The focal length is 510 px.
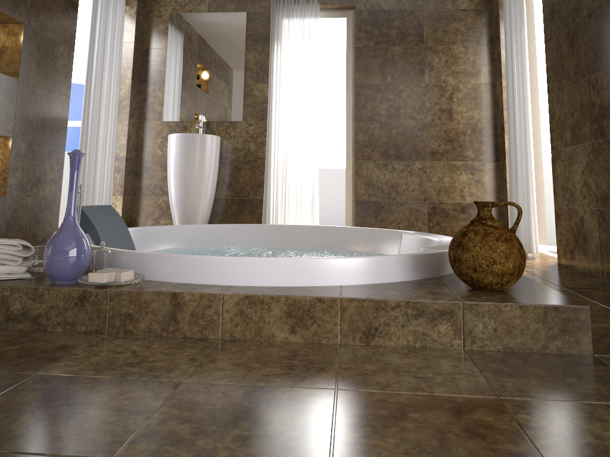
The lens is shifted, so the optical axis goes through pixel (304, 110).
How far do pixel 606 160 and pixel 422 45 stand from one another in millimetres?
2364

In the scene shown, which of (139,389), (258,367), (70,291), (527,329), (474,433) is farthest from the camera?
(70,291)

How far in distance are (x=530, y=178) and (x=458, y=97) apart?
1201 millimetres

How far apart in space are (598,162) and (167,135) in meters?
3.57

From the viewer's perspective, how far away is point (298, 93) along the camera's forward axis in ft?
15.7

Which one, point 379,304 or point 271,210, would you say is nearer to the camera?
point 379,304

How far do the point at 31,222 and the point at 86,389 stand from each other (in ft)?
8.45

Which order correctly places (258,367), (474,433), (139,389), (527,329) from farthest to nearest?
(527,329) → (258,367) → (139,389) → (474,433)

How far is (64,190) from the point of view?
4574mm

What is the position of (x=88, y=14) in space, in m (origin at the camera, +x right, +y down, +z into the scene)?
(-2.04, -0.90, 4.84)

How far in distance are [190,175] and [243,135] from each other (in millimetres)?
674

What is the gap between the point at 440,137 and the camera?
15.2 ft

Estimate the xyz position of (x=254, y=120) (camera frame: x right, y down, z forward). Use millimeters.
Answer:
(-471, 96, 4816)

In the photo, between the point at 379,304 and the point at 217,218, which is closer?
the point at 379,304

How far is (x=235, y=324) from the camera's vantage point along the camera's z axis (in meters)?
1.45

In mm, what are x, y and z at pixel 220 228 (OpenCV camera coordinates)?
(-528, 735, 3203)

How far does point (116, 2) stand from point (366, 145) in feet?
8.25

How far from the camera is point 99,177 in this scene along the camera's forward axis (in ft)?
13.4

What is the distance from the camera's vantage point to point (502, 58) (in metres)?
4.51

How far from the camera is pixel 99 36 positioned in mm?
4063

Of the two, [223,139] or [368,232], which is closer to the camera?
[368,232]

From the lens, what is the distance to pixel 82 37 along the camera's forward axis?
4807 millimetres

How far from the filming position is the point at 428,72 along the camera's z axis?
475 centimetres
